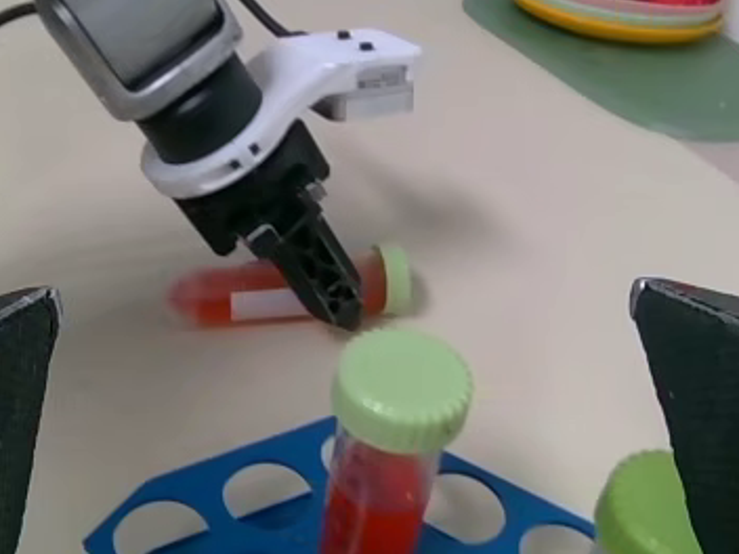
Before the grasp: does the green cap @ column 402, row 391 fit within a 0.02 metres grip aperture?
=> Nope.
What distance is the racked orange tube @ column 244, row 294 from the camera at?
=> 0.361 metres.
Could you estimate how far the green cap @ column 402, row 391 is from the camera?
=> 0.190 metres.
